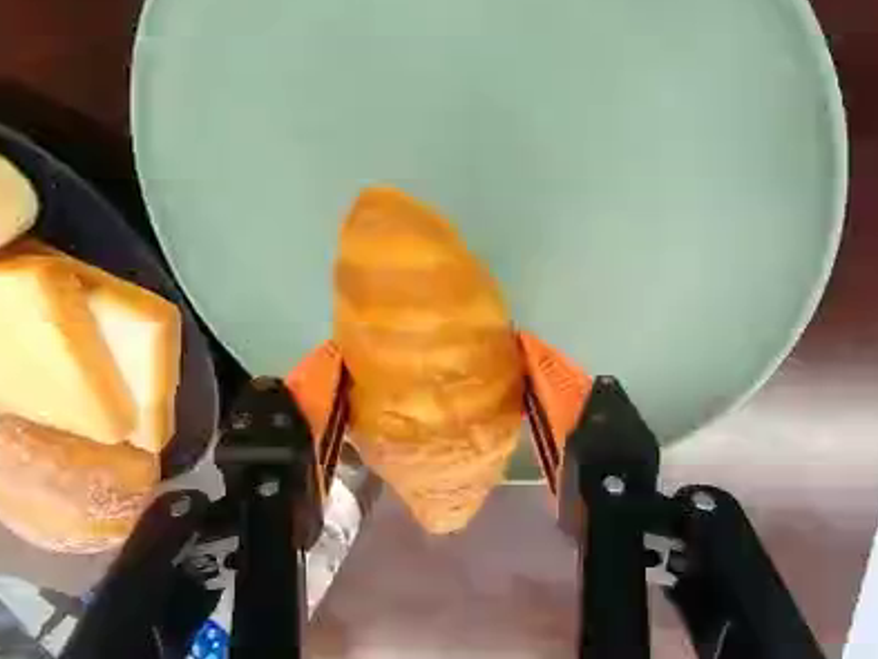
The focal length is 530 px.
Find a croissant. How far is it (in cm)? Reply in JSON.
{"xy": [425, 340], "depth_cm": 15.9}
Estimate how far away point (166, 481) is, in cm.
36.3
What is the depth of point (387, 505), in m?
0.314
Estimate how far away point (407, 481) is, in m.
0.169
